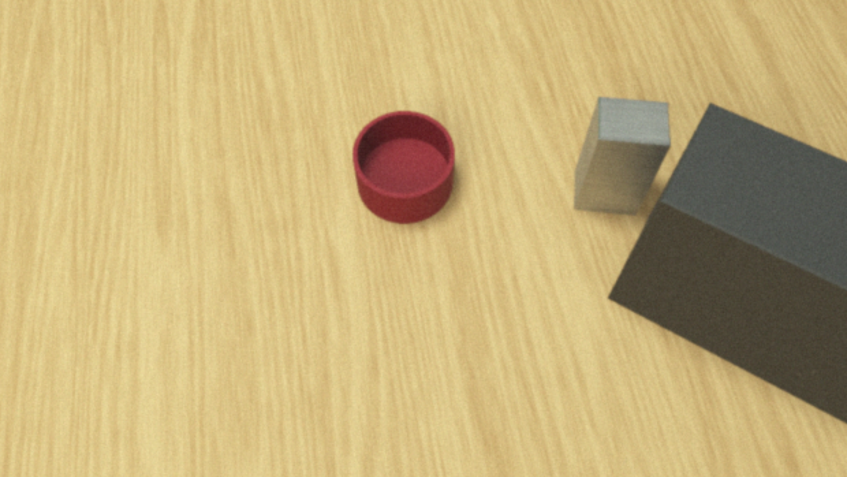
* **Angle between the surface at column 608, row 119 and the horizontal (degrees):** 0
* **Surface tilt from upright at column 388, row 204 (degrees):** 0
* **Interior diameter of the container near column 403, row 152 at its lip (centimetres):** 4.2
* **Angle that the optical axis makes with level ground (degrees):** 64
